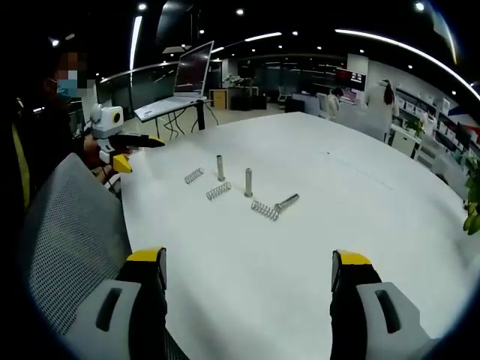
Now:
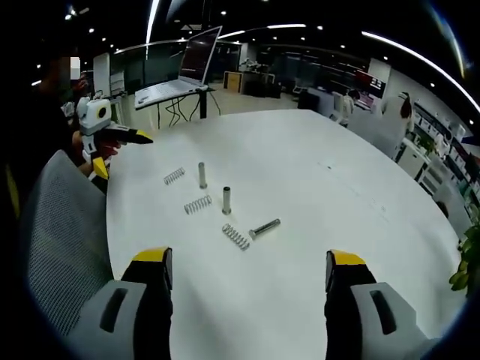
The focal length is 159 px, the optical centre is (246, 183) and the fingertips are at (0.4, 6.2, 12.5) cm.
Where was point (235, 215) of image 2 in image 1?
[258, 195]
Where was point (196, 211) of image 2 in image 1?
[219, 197]
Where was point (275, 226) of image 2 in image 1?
[295, 200]
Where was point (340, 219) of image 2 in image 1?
[350, 190]
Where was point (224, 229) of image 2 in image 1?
[253, 206]
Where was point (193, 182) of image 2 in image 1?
[212, 178]
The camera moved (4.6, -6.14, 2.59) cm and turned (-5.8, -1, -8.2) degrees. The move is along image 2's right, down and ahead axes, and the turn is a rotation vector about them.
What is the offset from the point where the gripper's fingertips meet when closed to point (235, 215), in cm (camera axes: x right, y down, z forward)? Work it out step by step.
Same point in image 1: (258, 195)
Lens distortion: small
Without the rotation = (258, 195) rotated by (5.8, 1, 8.2) degrees = (260, 181)
Shift in y = 181 - 215 = -34 px
Pixels from centre = 181 - 183 = -2 px
Depth = (focal length * move down - pixels from centre * move ahead) / shift = (159 * (-6.14) - (-2) * 2.59) / (-34) = (-976.26 - (-5.18)) / (-34) = -971.08 / (-34) = 28.6 cm
Right of the camera ≈ -1.9 cm
Down from the camera ≈ 5.9 cm
From the fingertips = (right, down, depth) - fingertips = (-1.9, 5.9, 28.6) - (0.4, 6.2, 12.5) = (-2.3, -0.3, 16.1) cm
Between the fingers? no
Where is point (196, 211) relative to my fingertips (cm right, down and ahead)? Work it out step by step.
Same point in image 1: (219, 197)
Lens distortion: small
Without the rotation = (219, 197) rotated by (5.8, 1, 8.2) degrees = (221, 177)
Shift in y = 177 - 211 = -34 px
Pixels from centre = 177 - 183 = -6 px
Depth = (focal length * move down - pixels from centre * move ahead) / shift = (159 * (-6.14) - (-6) * 2.59) / (-34) = (-976.26 - (-15.54)) / (-34) = -960.72 / (-34) = 28.3 cm
Right of the camera ≈ -9.1 cm
Down from the camera ≈ 5.3 cm
From the fingertips = (right, down, depth) - fingertips = (-9.1, 5.3, 28.3) - (0.4, 6.2, 12.5) = (-9.5, -0.9, 15.8) cm
Between the fingers? no
